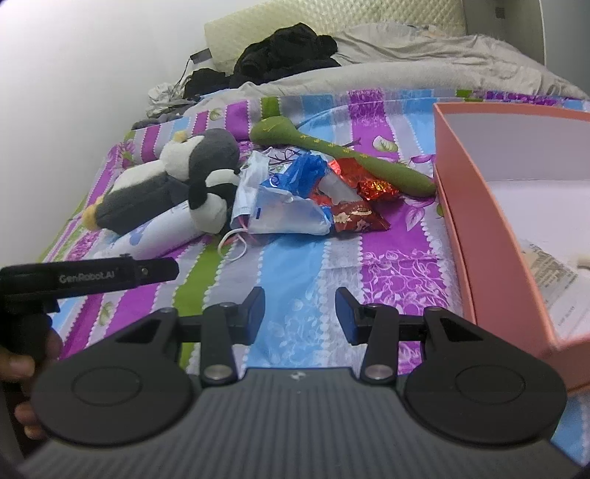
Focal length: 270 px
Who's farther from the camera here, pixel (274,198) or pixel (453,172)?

Given pixel (274,198) and pixel (453,172), the farther one from the lens is pixel (274,198).

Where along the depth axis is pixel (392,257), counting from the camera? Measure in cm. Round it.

Pixel (392,257) lies at roughly 28 cm from the camera.

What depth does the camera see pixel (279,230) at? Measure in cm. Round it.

Measured from the camera, pixel (279,230) is 33 cm away.

